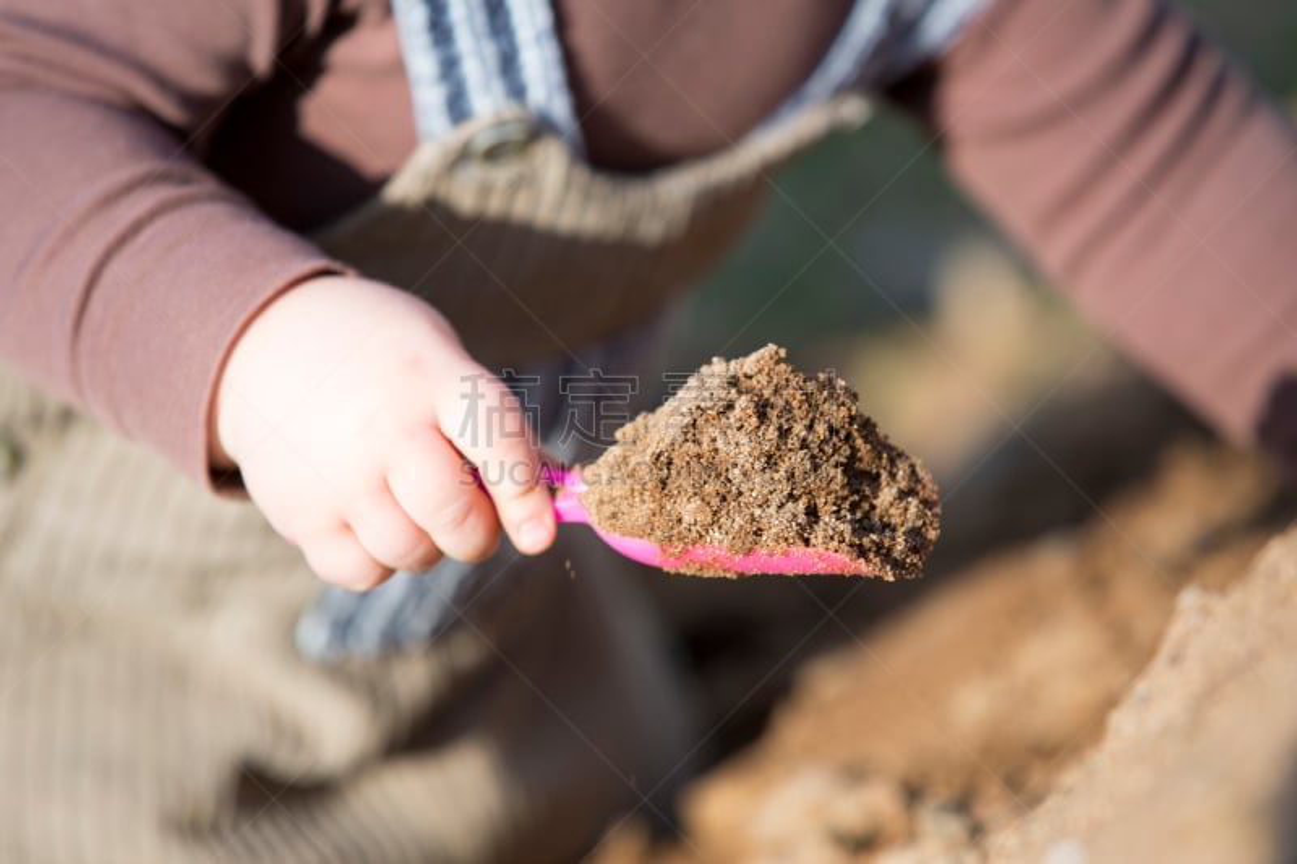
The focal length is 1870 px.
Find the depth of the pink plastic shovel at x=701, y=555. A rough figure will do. It's 43 cm away.
